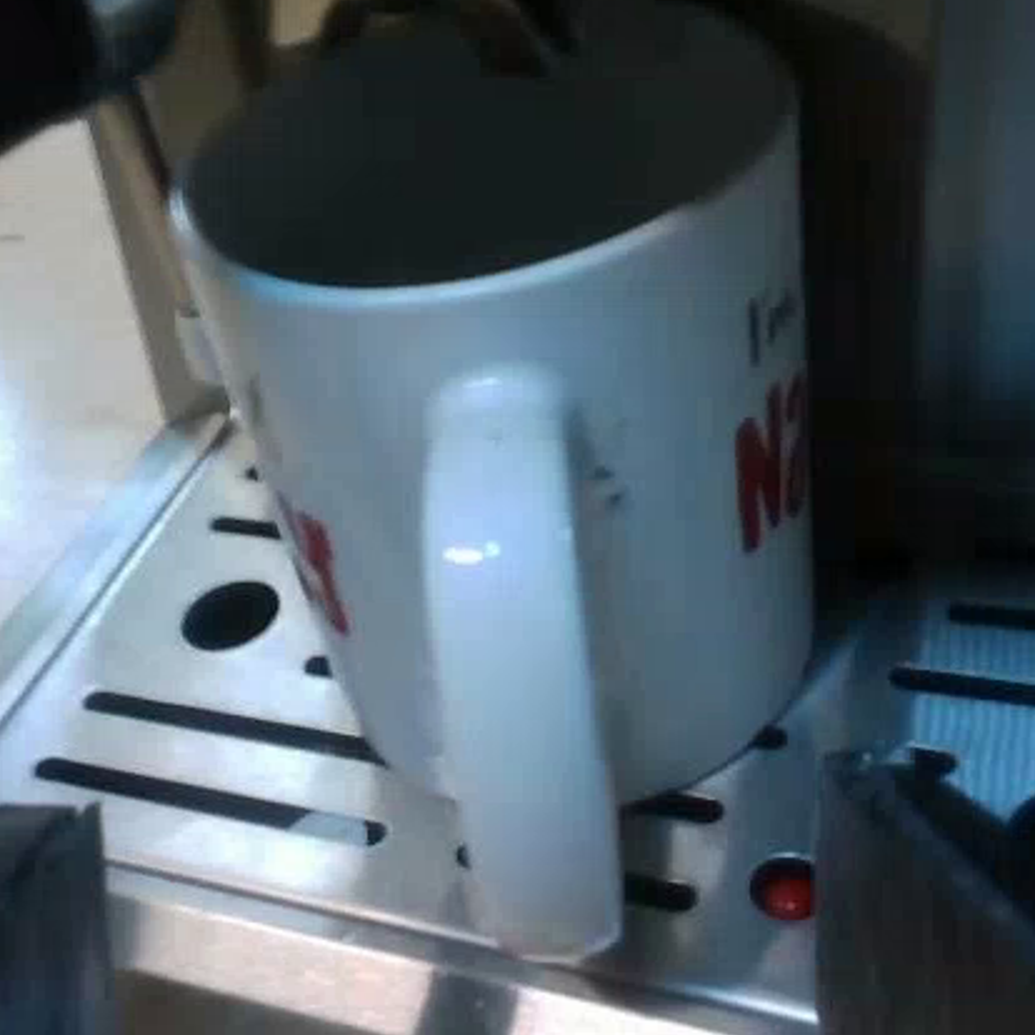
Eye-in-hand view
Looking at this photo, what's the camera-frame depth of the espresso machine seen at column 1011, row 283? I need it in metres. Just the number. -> 0.240
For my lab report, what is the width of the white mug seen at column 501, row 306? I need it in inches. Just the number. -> 2.9
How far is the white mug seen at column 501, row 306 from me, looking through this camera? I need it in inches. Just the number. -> 6.6
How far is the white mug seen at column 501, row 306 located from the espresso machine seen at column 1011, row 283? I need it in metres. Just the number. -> 0.111
